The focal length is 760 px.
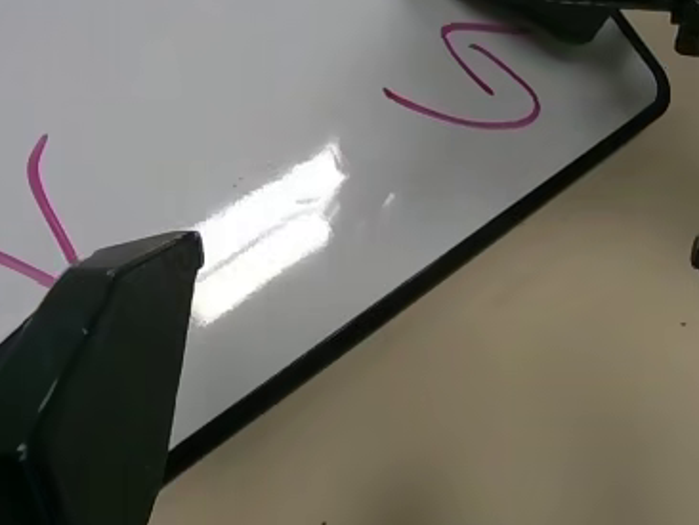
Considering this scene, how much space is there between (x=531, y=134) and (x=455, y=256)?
0.172ft

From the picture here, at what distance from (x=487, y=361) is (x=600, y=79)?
11.1 centimetres

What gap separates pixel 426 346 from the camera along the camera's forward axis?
21.4 cm

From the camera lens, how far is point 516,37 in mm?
244

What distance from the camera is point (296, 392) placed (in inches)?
8.08

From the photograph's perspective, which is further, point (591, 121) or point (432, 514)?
point (591, 121)

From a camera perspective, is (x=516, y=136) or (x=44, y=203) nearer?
(x=44, y=203)

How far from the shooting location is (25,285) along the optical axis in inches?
6.67

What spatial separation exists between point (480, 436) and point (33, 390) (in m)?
0.14

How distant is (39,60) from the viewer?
0.597ft

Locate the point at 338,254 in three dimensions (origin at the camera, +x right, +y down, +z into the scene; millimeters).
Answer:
(-2, -2, 200)

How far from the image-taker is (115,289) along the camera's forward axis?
3.08 inches

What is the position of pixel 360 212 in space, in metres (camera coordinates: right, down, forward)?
(0.003, -0.014, 0.206)

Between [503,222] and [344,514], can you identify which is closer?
[344,514]

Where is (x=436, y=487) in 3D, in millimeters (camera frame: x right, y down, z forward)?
(21, 53, 185)

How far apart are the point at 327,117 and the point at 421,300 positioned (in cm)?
6.1

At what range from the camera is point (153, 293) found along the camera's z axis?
8.9 cm

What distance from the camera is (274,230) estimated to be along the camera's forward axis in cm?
19.5

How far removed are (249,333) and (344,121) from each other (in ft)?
0.22

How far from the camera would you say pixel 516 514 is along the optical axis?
17.8cm

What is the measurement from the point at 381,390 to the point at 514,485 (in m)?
0.04
